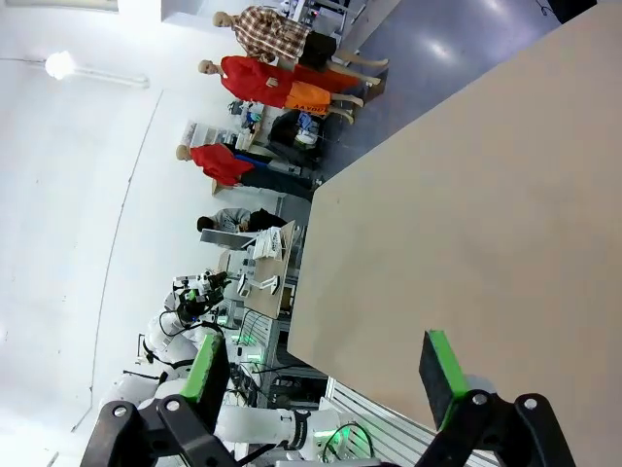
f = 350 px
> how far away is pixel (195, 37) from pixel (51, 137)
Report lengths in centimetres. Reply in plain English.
The estimated distance from pixel (195, 37) to pixel (51, 137) is 234.8 centimetres.
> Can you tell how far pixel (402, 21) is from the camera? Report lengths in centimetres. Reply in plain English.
Pixel (402, 21) lies at roughly 282.9 centimetres from the camera.
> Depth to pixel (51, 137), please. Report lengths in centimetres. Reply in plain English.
Pixel (51, 137) sits 365.0 centimetres from the camera.
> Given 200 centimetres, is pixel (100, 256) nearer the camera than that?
No
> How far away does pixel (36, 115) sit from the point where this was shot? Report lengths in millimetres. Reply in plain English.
Seen from the camera, pixel (36, 115) lies at a depth of 3539 millimetres.
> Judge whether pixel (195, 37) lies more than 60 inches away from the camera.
Yes
